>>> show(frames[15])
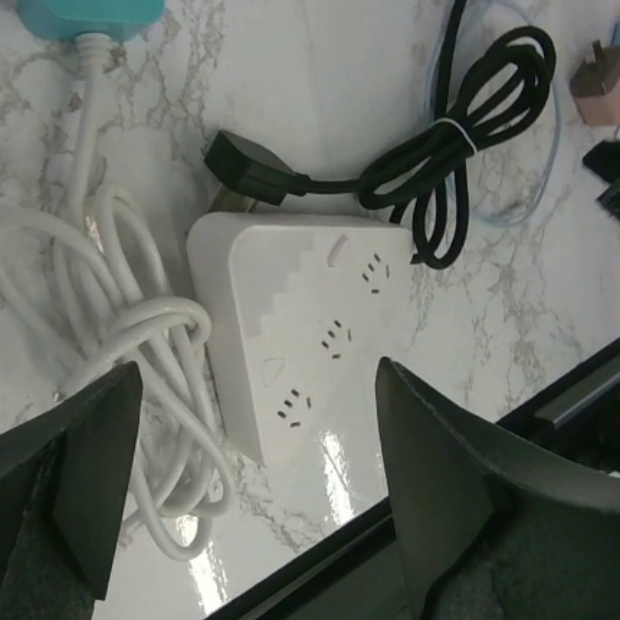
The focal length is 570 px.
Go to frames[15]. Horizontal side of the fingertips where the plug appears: right
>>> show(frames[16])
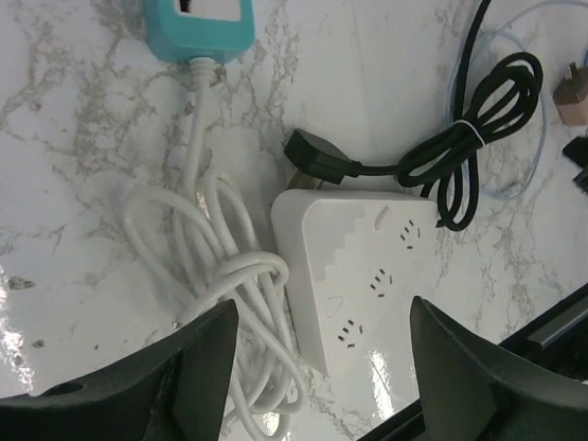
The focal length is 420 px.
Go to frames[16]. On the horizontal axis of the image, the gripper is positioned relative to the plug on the left.
